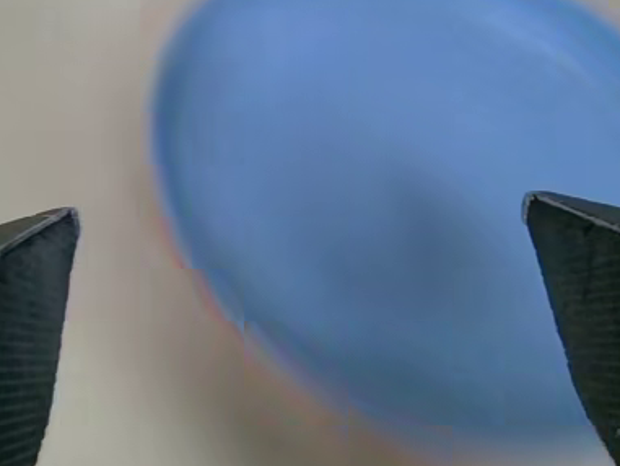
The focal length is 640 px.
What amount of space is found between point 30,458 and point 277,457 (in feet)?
0.340

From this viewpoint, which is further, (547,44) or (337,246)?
(547,44)

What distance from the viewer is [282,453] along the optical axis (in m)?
0.173

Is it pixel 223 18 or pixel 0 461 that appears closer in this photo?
pixel 0 461

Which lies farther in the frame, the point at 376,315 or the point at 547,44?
the point at 547,44

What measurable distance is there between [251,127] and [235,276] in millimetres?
61

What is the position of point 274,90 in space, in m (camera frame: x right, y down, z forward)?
(-0.013, -0.053, 0.237)

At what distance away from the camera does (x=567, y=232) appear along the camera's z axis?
0.095 m

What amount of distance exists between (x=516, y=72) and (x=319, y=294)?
144 mm

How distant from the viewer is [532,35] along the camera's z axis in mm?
284

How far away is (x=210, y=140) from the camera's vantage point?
0.702 ft

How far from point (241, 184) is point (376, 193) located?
0.158 feet

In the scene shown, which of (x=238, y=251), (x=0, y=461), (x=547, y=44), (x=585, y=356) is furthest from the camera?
(x=547, y=44)

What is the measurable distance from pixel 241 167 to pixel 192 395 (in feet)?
0.255

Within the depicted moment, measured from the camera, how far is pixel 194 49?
22.3cm

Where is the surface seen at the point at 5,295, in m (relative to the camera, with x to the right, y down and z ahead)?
(-0.035, 0.007, 0.070)

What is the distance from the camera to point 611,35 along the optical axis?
0.279 m

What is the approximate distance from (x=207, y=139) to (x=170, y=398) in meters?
0.087

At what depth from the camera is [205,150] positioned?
0.692 ft

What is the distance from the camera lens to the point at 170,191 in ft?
0.634

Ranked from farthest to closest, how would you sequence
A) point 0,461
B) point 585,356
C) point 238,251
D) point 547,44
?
1. point 547,44
2. point 238,251
3. point 585,356
4. point 0,461

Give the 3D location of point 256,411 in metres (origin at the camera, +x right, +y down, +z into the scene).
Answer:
(-0.015, 0.048, 0.177)

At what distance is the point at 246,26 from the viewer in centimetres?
23.8
